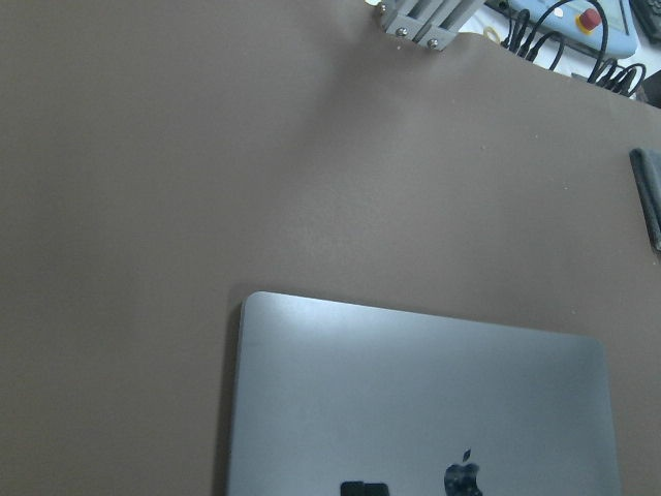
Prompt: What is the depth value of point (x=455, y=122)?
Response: Its depth is about 452 millimetres.

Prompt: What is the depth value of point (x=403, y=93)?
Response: Its depth is about 435 millimetres.

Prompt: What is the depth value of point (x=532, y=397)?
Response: Its depth is about 392 millimetres.

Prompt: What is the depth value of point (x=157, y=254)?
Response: Its depth is about 313 millimetres.

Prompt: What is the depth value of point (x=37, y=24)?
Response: Its depth is about 320 millimetres.

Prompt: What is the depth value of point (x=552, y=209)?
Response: Its depth is about 473 millimetres.

